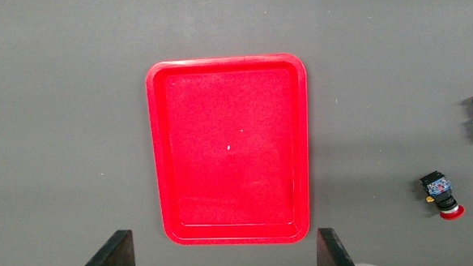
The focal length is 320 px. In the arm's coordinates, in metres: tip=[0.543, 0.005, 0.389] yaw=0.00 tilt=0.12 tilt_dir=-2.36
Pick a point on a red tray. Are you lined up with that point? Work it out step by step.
Red tray: pixel (228, 115)
Going straight down, the gripper lands at: (259, 127)
Gap right in the picture ≈ -0.053 m
Gap up in the picture ≈ 0.023 m
Picture right, in the arm's axes = (cos(yaw), sin(yaw)) = (cos(0.00), sin(0.00)) = (1.000, 0.000)
Picture up, in the arm's axes = (-sin(yaw), cos(yaw)) = (0.000, 1.000)
Move = gap right × picture right + gap up × picture up = -0.053 × (1.000, 0.000) + 0.023 × (0.000, 1.000) = (-0.053, 0.023) m
New position = tip + move = (0.543, 0.005) + (-0.053, 0.023) = (0.490, 0.028) m
Length of the move = √((-0.053)² + 0.023²) = 0.058 m
Lined up (within 0.02 m)? 0.058 ≥ 0.02, so no
